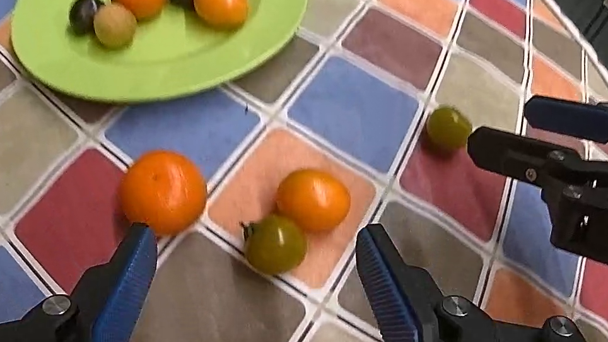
direction to move the green plate at (174, 56) to reach the green fruit at (276, 244), left or right: right
In this photo, the way the green fruit at (276, 244) must go, left or right, to reach the orange at (164, 190) is left.
In distance from the camera, the orange at (164, 190) compared with the green plate at (174, 56) is closer.
Along the camera's depth axis, the green plate at (174, 56) relative to the green fruit at (276, 244) is farther.
In this shot, the vertical image direction of the orange at (164, 190) with respect to the green fruit at (276, 244) is up.
the on-screen vertical direction for getting the green plate at (174, 56) to the orange at (164, 190) is down
